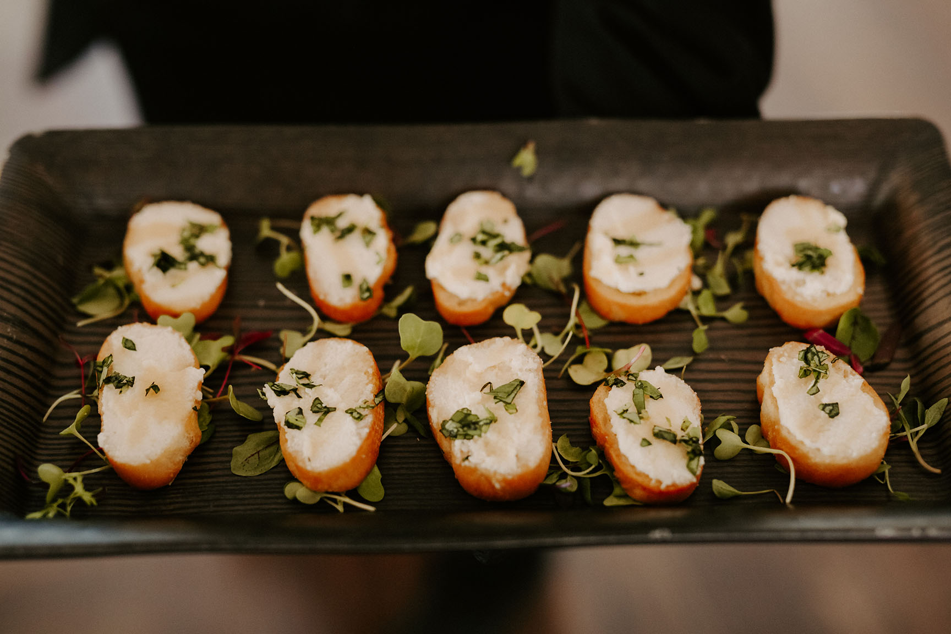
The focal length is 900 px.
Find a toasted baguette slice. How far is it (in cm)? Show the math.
Location: (148, 403)
Edge pixels: (148, 323), (148, 487)
Size in the image = 487 - 323 = 164 px
Actual size ≈ 6.0 cm
Depth = focal length * actual size / size in the image = 900 * 6.0 / 164 = 32.9 cm
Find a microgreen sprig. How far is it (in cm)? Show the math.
Location: (753, 446)
Edge pixels: (711, 425), (795, 476)
Size in the image = sqrt((795 - 711)^2 + (476 - 425)^2) = 98 px
Actual size ≈ 3.7 cm
Depth = focal length * actual size / size in the image = 900 * 3.7 / 98 = 34.0 cm
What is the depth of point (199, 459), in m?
0.337
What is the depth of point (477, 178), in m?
0.401
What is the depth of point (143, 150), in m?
0.399
